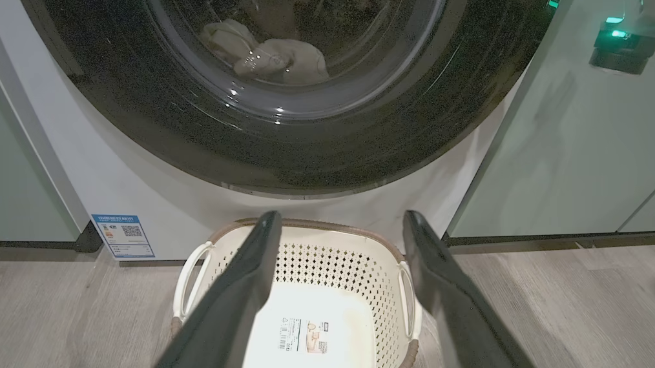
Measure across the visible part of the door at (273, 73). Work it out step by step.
Real span ~ 44.9 cm
Edge pixels: (65, 73), (520, 73)
Apparent span = 520 - 65 = 455 px
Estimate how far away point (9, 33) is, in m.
0.29
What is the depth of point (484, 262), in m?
0.66
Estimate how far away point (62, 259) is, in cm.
56.3
